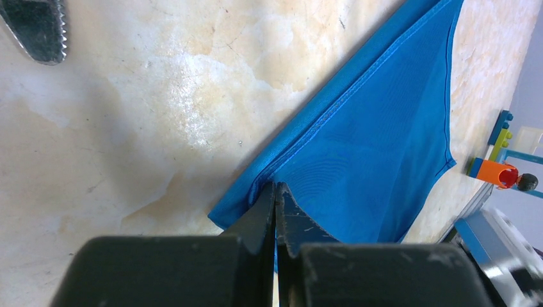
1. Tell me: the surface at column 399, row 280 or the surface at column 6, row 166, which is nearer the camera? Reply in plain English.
The surface at column 399, row 280 is in front.
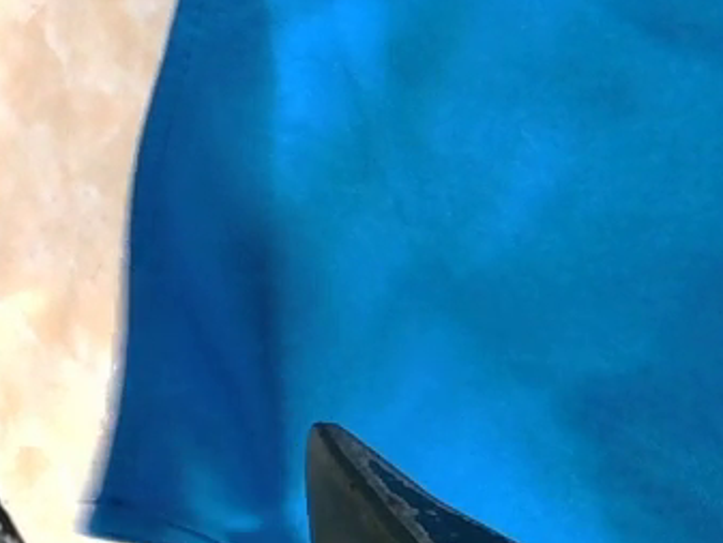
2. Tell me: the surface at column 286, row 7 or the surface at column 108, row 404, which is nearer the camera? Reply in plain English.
The surface at column 286, row 7 is in front.
